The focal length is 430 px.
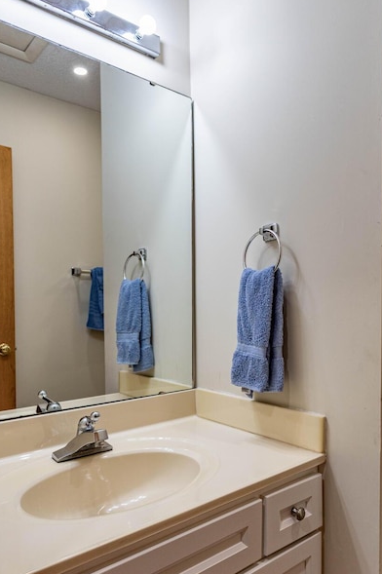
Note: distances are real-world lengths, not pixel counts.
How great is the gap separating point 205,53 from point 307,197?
2.47 ft

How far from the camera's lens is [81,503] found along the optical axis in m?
1.10

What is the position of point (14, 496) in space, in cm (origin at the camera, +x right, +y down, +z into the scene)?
(-38, 46, 93)

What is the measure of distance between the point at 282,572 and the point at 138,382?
0.75 meters

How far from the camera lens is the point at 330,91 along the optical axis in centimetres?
117

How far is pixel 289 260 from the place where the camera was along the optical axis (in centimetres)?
126

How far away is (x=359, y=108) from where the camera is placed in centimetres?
110

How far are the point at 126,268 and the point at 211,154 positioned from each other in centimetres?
51

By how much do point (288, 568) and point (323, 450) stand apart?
1.00 feet

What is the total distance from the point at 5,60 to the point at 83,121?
248 mm

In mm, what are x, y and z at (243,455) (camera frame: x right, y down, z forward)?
(144, 465, 1137)

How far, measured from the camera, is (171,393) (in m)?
1.52

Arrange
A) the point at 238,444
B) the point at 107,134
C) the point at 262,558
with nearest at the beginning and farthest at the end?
the point at 262,558 → the point at 238,444 → the point at 107,134

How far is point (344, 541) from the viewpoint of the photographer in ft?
3.52

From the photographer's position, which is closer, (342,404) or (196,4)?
(342,404)

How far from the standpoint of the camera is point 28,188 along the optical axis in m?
1.31

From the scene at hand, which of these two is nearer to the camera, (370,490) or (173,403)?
(370,490)

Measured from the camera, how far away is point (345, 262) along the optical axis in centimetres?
111

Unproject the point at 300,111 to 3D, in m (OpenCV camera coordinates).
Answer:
(0.31, -0.49, 1.25)

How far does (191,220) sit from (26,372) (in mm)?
787

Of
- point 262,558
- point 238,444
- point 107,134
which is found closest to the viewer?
point 262,558

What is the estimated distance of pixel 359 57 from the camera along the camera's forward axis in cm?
111

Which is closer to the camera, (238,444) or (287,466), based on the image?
(287,466)
